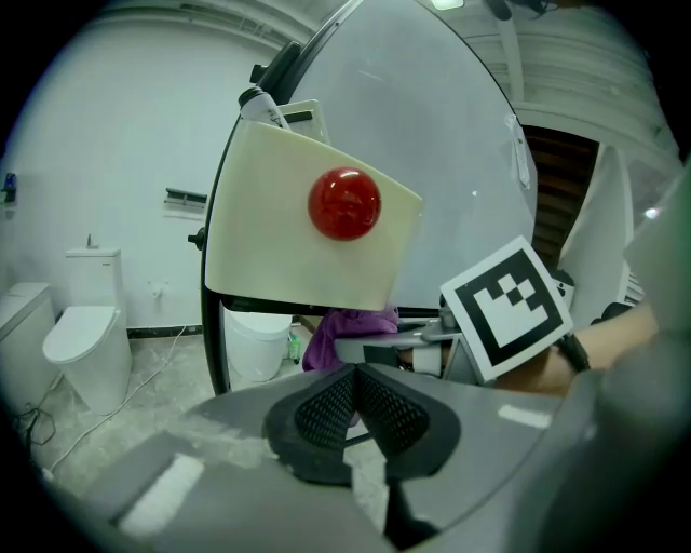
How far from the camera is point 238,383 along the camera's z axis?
0.806 m

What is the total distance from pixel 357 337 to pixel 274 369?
1064mm

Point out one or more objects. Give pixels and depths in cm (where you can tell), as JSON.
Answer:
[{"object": "cloth", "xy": [342, 329], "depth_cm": 16.2}, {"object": "tray", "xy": [309, 216]}]

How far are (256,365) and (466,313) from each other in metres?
1.097

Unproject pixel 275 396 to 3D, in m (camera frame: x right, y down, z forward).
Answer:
(-0.035, 0.054, 0.064)

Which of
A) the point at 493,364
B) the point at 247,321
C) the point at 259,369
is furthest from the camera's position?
the point at 259,369

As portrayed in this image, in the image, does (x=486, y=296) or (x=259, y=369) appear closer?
(x=486, y=296)

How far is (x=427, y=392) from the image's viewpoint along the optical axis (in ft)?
0.221

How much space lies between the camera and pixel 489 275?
0.078 m

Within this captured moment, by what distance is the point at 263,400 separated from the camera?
6.0 centimetres

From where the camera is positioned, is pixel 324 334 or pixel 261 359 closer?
pixel 324 334

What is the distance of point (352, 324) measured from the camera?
160 mm

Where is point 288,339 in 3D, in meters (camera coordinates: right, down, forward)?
(-0.459, 0.430, 1.139)

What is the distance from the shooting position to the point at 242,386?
31.92 inches

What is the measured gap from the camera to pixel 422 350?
10.9 cm

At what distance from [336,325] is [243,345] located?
87.2cm

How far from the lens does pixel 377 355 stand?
13.6 centimetres

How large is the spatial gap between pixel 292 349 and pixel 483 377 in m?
1.250
